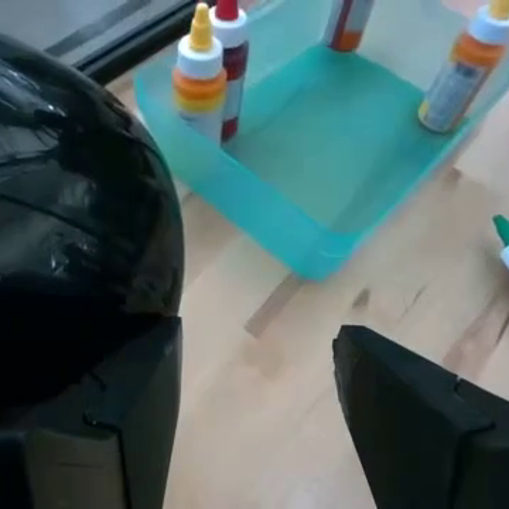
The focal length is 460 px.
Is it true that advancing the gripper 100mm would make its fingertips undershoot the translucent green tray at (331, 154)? Yes.
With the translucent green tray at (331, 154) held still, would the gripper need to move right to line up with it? Yes.
